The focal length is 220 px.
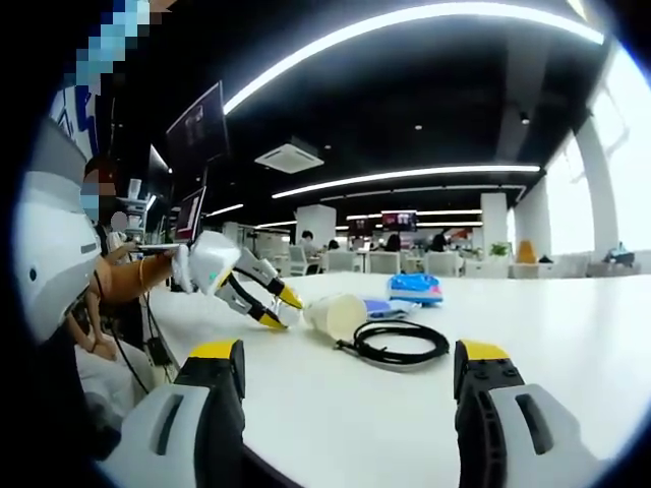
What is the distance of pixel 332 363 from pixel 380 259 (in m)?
2.60

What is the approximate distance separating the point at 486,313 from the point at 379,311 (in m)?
0.24

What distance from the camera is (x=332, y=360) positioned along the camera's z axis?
0.23 metres

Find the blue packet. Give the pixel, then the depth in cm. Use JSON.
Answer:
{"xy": [415, 289], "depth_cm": 49.4}

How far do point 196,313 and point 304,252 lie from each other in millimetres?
3200

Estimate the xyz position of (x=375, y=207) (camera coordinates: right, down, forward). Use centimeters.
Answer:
(71.1, -95.1, 515.5)

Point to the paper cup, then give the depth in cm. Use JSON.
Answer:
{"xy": [338, 315], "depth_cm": 28.7}

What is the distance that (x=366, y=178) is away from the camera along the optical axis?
420.9cm

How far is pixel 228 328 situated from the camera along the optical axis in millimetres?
296

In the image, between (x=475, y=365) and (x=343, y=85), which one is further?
(x=343, y=85)

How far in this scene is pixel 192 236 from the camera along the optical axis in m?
0.71

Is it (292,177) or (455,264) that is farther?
(292,177)

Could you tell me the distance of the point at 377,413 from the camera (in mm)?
134

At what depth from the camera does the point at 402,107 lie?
2346 mm

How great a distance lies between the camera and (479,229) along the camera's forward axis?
450.5 cm

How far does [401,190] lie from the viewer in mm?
4755

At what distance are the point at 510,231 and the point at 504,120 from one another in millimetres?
2893

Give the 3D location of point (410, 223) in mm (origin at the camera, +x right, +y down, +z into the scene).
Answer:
(1044, -391, 3416)

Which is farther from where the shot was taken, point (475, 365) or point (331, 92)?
point (331, 92)

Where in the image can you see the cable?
(395, 342)
